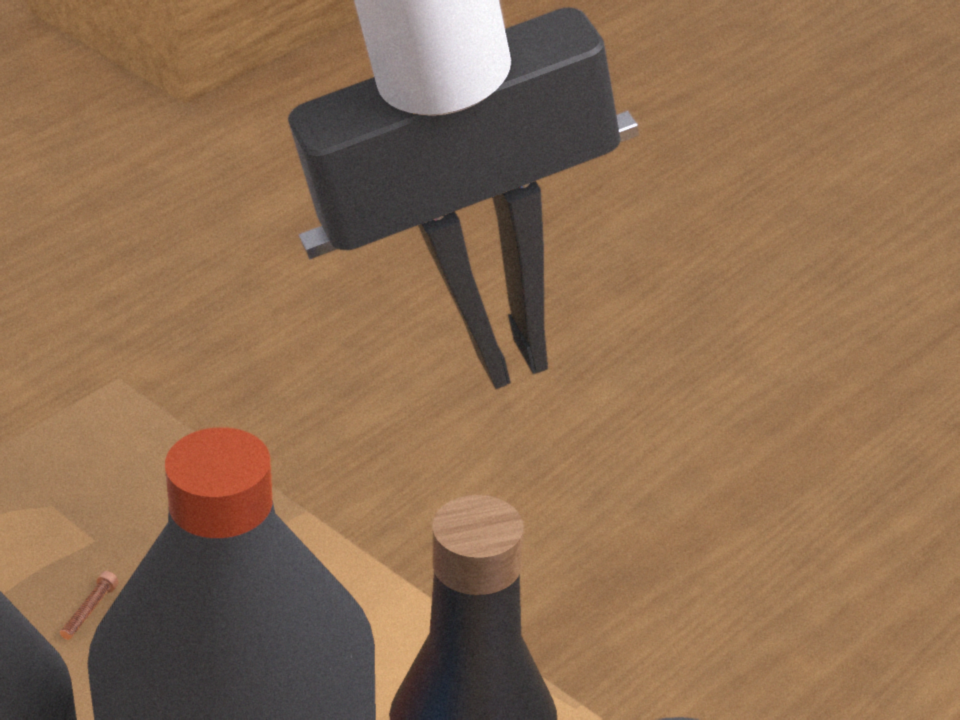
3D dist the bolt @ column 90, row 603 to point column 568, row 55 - 37.9 cm
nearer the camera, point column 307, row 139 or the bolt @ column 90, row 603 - point column 307, row 139
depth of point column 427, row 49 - 75.3 cm
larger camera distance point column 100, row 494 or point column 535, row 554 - point column 535, row 554
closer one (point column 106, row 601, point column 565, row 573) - point column 106, row 601
